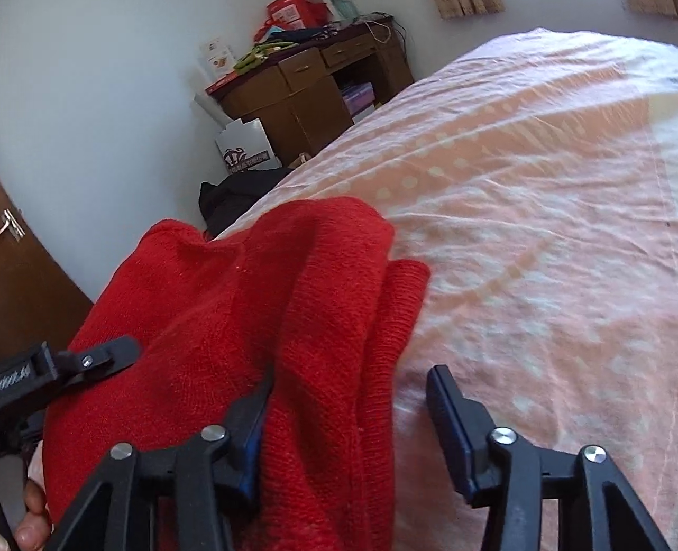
Would you say the sheet at (567, 240) lies more than 230 millimetres from where the camera is? Answer yes or no.
Answer: No
I'd like the distance from the camera to the sweater at (260, 325). I need it in mm. A rough figure will do. Write numbers in words.
Answer: One hundred twenty-two millimetres
From the camera, how far is the spot at pixel (197, 83), in mm? A rough figure will do. Write numbers in words.
Answer: One thousand four hundred nineteen millimetres
Any idea how far the sheet at (567, 240) is from the sweater at (260, 325), in mm? A rough figure will do. Write numbers in words.
Answer: One hundred forty-five millimetres
